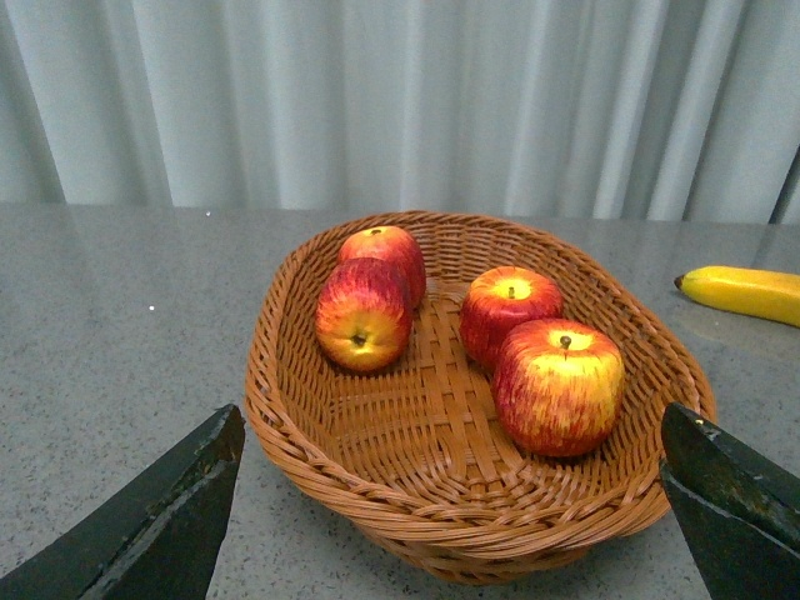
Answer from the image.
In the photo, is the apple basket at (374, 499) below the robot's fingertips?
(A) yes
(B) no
(A)
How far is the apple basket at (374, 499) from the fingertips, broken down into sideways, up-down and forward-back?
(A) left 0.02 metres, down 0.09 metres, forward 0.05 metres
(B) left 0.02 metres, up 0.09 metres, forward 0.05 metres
(A)
